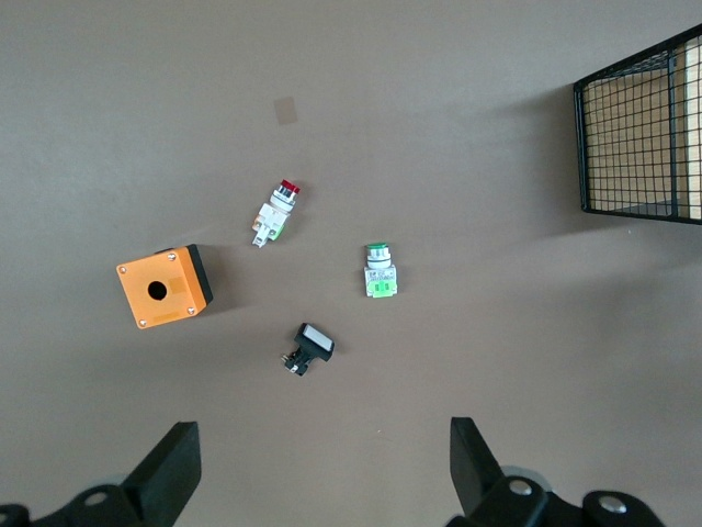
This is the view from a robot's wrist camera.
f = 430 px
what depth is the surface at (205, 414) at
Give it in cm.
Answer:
Maybe 57.3 centimeters.
